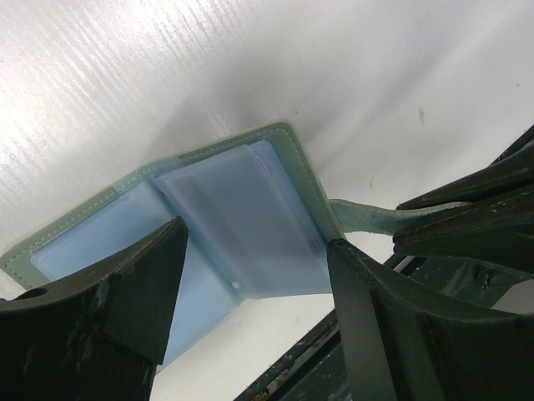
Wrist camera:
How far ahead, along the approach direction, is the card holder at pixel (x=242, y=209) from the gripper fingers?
1.1 centimetres
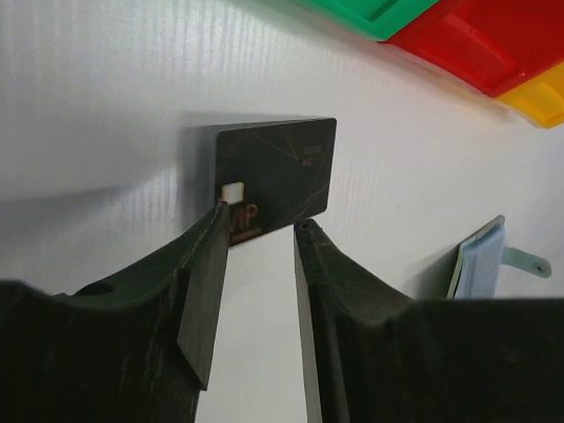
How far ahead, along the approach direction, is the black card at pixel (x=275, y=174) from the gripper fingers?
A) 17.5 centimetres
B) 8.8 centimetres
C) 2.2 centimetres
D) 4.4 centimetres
D)
